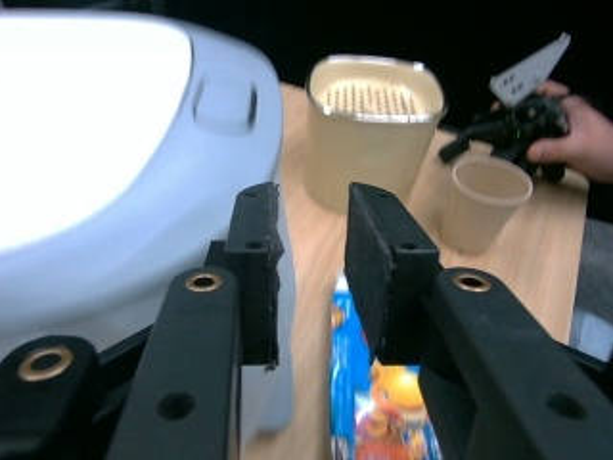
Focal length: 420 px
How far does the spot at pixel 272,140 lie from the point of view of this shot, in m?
Somewhere near 0.146 m.
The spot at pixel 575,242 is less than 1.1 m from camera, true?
yes
